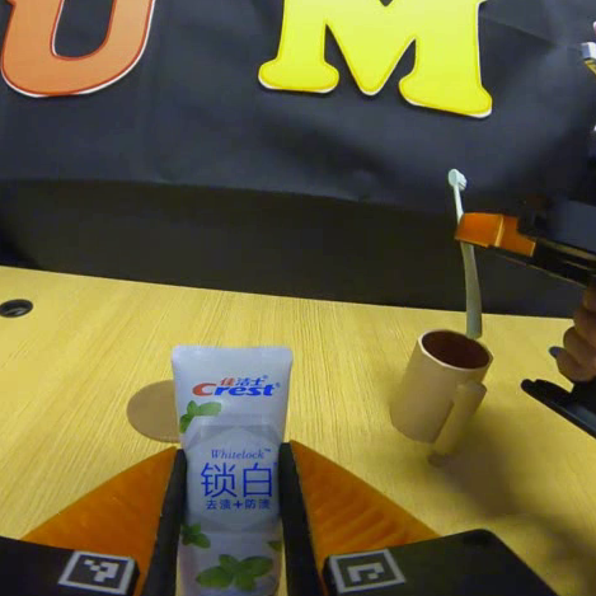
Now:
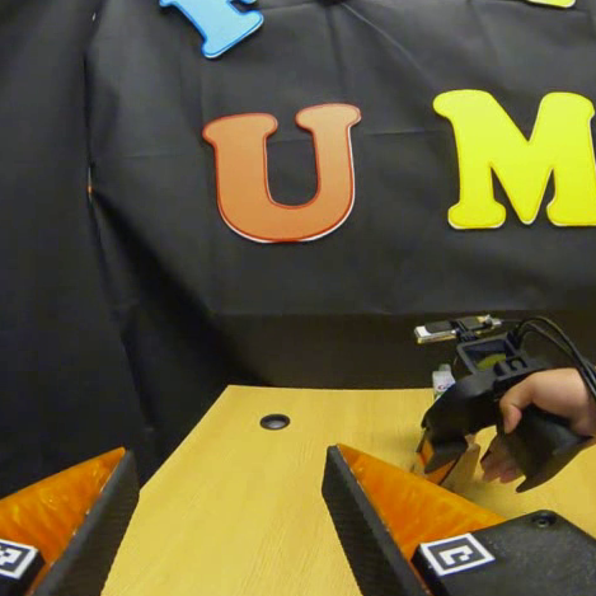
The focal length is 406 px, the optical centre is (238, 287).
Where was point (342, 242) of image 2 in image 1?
[125, 98]
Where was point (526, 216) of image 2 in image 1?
[368, 86]
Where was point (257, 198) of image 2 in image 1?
[39, 51]
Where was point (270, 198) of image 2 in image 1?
[52, 51]
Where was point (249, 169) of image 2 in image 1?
[40, 24]
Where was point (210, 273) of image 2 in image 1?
out of view
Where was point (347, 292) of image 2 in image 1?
[116, 156]
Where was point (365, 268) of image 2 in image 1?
[141, 128]
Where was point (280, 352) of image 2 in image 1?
[40, 229]
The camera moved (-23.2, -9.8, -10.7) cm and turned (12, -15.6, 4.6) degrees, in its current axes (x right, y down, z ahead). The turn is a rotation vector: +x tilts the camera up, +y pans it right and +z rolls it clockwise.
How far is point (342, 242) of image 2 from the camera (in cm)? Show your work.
In image 1: (125, 98)
Lens distortion: too large to triangulate
Depth by eye ≈ 72.0 cm
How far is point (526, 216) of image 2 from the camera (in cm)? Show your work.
In image 1: (368, 86)
Lens distortion: too large to triangulate
Depth by eye ≈ 60.9 cm
